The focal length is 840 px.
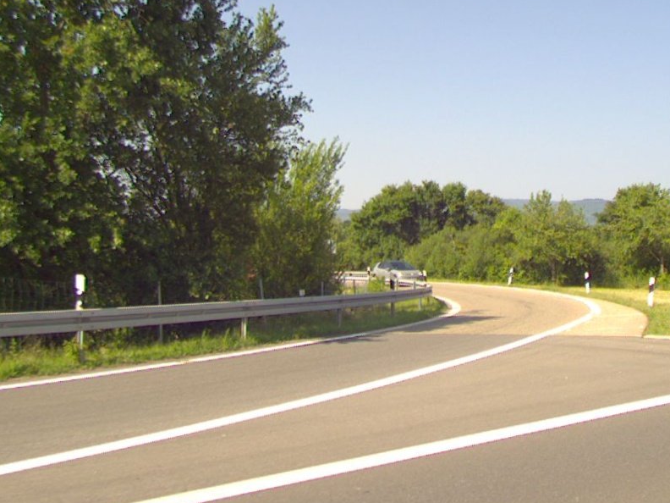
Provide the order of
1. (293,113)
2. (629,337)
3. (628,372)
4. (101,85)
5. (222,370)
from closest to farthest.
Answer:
(628,372), (222,370), (101,85), (629,337), (293,113)

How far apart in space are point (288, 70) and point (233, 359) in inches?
312

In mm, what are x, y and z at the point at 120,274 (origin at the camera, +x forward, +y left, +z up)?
(16771, 4197, -443)

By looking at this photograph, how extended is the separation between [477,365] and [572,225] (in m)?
49.4

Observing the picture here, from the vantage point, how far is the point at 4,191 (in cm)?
1429

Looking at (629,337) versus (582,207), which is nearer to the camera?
(629,337)

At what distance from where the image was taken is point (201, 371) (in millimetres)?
11674

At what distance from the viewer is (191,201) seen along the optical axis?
18.2 metres

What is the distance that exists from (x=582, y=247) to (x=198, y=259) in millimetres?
44601

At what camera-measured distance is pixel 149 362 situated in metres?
13.1

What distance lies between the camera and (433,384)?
965 cm

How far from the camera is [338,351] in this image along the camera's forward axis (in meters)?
13.8

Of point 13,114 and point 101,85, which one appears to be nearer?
point 101,85

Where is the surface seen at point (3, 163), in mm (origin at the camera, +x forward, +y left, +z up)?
(14373, 5520, 1422)

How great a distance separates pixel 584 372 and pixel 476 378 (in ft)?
4.90

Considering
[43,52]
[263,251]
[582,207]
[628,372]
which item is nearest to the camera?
[628,372]

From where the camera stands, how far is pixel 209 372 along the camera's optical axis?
11388 mm

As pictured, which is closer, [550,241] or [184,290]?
[184,290]

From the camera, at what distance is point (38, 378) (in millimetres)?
11228

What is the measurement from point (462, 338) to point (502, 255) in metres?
49.7

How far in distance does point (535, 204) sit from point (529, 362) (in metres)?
49.7

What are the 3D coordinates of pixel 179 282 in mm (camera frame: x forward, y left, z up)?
(16745, 3032, -589)

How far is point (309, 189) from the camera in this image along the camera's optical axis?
85.9ft
